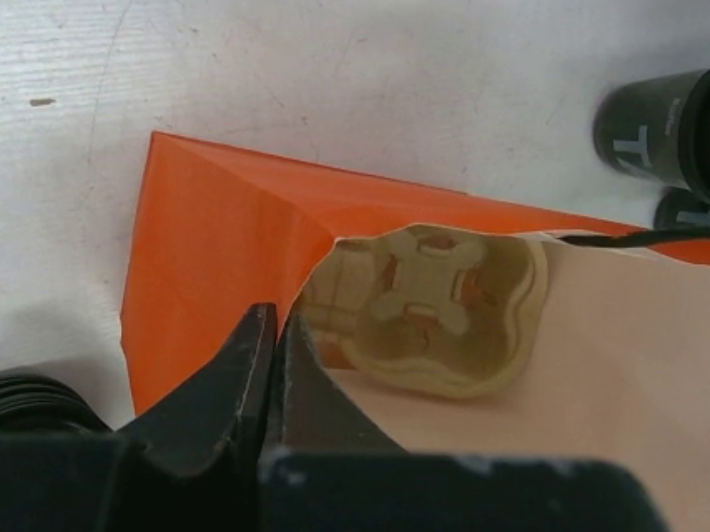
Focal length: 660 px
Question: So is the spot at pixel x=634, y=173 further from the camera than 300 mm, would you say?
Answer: Yes

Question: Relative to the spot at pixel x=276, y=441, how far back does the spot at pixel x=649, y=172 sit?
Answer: 344 mm

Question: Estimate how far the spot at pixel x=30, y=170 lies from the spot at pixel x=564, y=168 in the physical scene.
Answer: 347 mm

